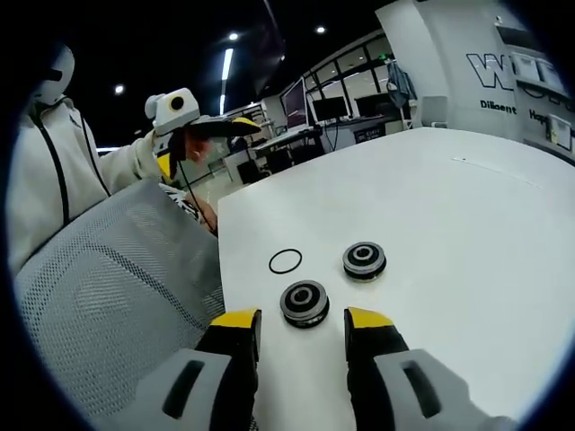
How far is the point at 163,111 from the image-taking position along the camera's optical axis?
199 millimetres

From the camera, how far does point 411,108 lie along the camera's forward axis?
6.035ft

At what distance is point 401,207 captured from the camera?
9.90 inches

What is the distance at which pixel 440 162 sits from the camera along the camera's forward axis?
1.163 feet

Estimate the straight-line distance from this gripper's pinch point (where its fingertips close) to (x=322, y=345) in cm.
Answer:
4.0

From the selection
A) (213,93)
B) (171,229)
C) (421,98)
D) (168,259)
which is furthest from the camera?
(213,93)

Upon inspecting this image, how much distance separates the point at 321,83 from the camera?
3903 mm

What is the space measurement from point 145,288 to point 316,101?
9.408 ft

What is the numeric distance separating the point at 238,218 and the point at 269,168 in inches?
143.50

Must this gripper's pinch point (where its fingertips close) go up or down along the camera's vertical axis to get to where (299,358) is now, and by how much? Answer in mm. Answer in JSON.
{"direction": "down", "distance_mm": 46}

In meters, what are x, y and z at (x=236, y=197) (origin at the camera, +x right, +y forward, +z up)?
(-0.181, 0.561, 0.072)

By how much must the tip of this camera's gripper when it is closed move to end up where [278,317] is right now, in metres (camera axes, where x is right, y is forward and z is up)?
(-0.020, 0.037, -0.029)

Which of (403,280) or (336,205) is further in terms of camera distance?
(336,205)

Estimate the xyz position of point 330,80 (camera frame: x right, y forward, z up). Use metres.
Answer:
(0.821, 3.622, 3.379)

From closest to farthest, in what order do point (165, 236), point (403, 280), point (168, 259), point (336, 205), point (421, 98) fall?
1. point (403, 280)
2. point (168, 259)
3. point (165, 236)
4. point (336, 205)
5. point (421, 98)

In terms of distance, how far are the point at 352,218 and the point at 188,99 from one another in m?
0.32

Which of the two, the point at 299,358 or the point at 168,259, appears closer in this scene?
the point at 299,358

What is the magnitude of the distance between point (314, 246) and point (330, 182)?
226 mm

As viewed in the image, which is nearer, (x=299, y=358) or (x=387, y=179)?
(x=299, y=358)

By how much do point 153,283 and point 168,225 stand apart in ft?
0.40

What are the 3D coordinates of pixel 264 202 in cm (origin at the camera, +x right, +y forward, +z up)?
(-7.3, 43.9, 4.3)

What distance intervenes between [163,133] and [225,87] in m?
4.58

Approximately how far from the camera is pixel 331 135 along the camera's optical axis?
212.7 cm

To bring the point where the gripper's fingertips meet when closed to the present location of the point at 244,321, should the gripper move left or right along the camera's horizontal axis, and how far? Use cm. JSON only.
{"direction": "left", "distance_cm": 3.2}

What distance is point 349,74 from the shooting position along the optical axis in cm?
309.6

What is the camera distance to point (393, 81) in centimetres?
165.0

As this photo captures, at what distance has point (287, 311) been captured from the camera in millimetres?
146
